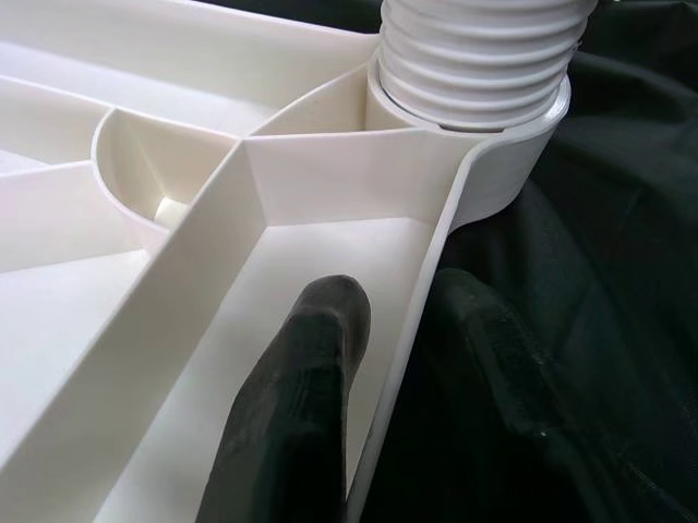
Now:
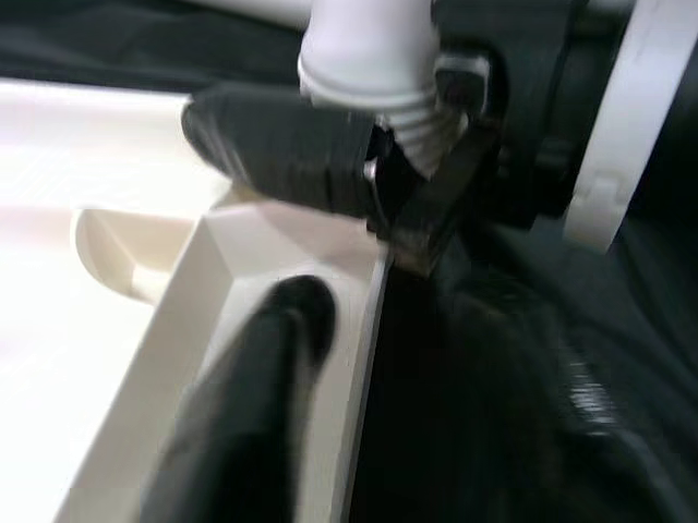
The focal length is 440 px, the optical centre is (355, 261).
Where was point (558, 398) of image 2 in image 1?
on the gripper
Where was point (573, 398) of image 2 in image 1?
on the gripper
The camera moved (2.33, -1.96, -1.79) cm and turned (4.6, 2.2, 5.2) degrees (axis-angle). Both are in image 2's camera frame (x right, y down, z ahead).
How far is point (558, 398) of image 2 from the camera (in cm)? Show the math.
In image 1: it moves with the camera, so can't triangulate
Estimated depth ~ 6.3 cm
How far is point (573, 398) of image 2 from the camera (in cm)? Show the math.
In image 1: it moves with the camera, so can't triangulate
Estimated depth ~ 6.2 cm
